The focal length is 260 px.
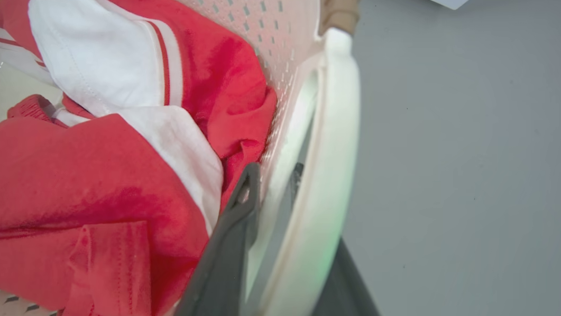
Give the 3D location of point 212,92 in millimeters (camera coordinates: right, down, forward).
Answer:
(-53, -51, 198)

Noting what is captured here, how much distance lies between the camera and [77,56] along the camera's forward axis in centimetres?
18.2

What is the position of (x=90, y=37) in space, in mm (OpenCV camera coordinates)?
(-140, -89, 181)

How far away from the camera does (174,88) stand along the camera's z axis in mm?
179

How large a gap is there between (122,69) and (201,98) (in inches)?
2.27

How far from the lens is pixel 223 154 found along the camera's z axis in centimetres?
18.7

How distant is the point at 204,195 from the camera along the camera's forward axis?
158mm

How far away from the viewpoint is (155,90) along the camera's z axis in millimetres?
172

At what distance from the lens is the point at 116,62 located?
18.0 cm

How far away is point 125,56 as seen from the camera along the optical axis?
0.179 metres

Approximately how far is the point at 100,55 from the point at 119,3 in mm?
46

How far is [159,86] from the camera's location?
171 millimetres

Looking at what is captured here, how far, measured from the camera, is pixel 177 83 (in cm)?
17.8

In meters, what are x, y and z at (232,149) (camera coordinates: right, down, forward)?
(-0.035, -0.006, 0.184)
